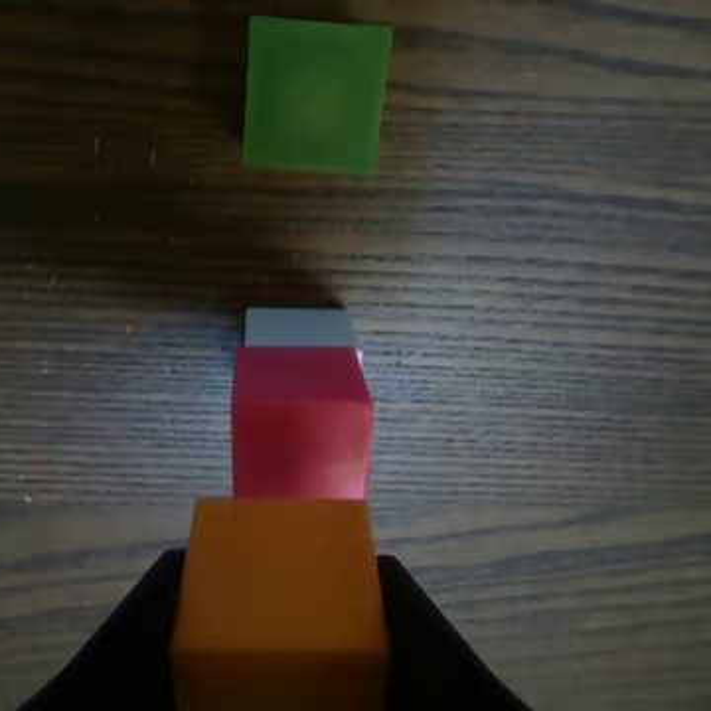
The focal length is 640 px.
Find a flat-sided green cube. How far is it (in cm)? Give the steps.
Position in the image: (318, 91)
Endpoints: (247, 91), (383, 99)
Size in pixels = sqrt((383 - 247)^2 + (99 - 91)^2) = 136 px
Physical size ≈ 2.5 cm
Distance = focal length * physical size / size in pixels = 640 * 2.5 / 136 = 11.8 cm
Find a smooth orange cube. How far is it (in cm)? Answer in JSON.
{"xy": [281, 581], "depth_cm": 8.1}
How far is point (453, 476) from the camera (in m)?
0.181
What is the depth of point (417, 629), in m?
0.070
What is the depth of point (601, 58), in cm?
14.0
